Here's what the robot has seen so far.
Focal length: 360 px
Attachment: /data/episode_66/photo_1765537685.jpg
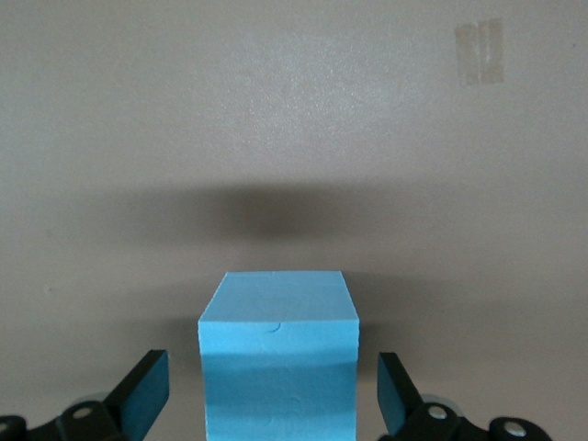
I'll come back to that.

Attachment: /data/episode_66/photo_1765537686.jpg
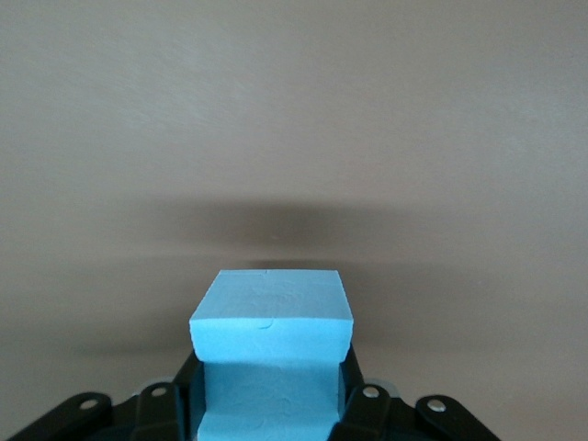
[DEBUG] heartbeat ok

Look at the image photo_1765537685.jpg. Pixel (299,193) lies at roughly 178 mm from the camera.
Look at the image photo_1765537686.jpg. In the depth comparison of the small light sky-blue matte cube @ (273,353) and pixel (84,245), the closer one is the small light sky-blue matte cube @ (273,353).
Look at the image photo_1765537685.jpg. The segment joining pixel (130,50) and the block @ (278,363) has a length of 154 mm.
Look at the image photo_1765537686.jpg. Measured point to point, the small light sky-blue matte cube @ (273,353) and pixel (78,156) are 167 mm apart.
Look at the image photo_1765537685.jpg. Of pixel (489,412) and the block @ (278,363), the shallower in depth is the block @ (278,363).
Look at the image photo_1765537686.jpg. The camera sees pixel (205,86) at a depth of 214 mm.
